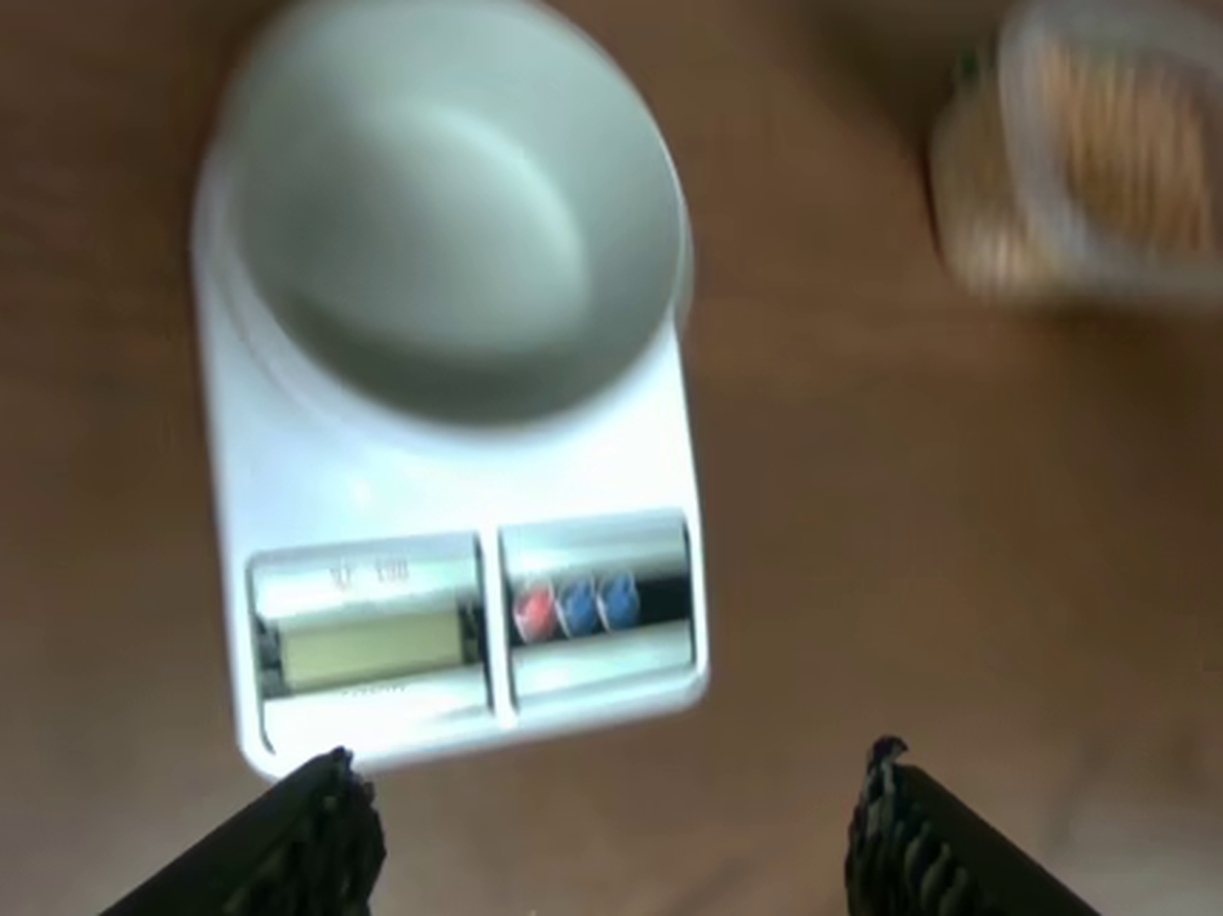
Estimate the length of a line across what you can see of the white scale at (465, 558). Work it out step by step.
Physical size: about 14.9 cm
Edges: (211, 451), (685, 430)
Apparent size = sqrt((685 - 211)^2 + (451 - 430)^2) = 474 px
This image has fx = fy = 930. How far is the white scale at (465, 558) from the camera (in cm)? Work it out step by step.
Distance = focal length * physical size / apparent size = 930 * 14.9 / 474 = 29.2 cm
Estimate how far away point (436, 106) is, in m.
0.268
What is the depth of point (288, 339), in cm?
22.2
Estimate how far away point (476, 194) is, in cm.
28.0
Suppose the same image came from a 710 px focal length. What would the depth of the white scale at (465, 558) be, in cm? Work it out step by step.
Distance = focal length * physical size / apparent size = 710 * 14.9 / 474 = 22.3 cm
